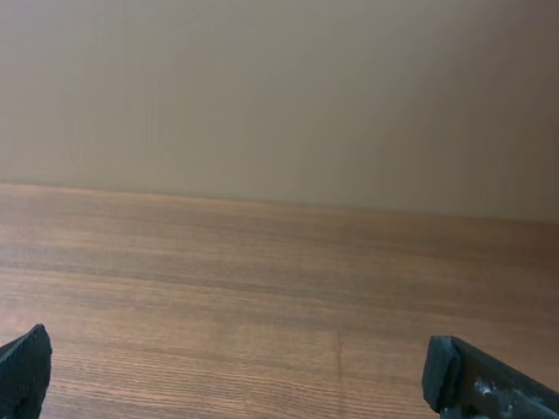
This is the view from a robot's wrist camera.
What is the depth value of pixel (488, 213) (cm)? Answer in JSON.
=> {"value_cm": 65.1}
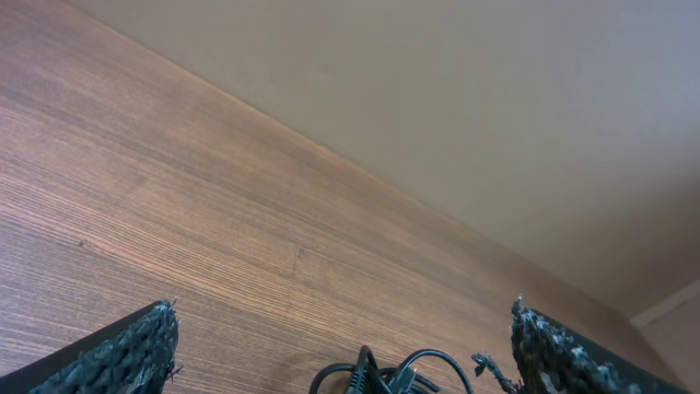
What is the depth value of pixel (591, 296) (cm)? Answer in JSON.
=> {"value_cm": 87.8}
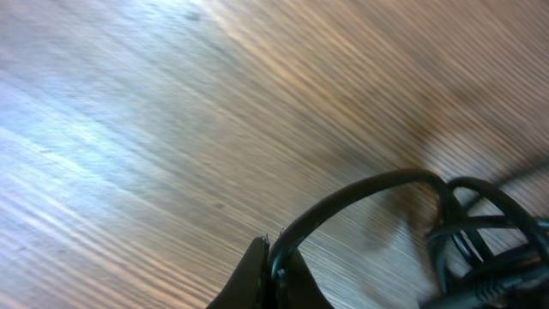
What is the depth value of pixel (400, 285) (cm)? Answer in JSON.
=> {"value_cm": 17.3}
